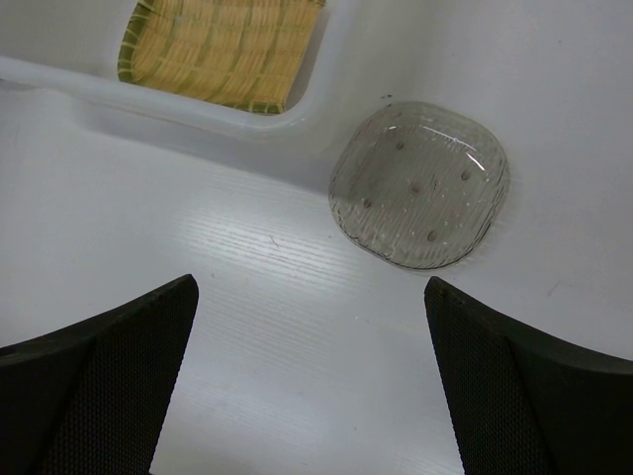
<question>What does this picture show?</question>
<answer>It shows a gripper's view of a clear, ridged, rounded object on a white surface, beside a white bin with a yellow-green woven-looking item in it.</answer>
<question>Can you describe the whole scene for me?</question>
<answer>A clear, rounded object with ridges and a few small dots lies on a smooth white surface. At the upper left is part of a white bin holding something yellow-green with a woven look. Two dark gripper fingers reach in from the bottom corners.</answer>
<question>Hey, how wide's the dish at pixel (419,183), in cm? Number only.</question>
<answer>15</answer>
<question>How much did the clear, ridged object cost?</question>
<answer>The photo can't tell.</answer>
